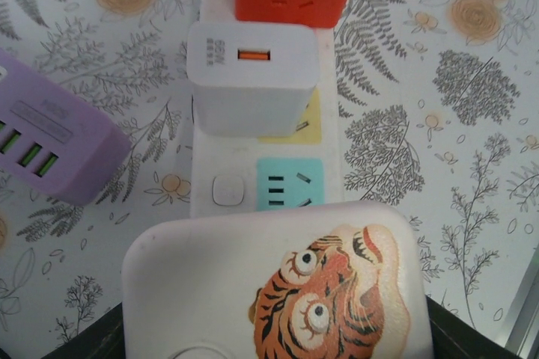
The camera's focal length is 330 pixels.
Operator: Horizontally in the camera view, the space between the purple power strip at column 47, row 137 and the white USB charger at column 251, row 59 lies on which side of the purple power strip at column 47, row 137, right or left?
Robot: right
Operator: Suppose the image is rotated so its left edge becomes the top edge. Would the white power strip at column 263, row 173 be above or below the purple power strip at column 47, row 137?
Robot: below
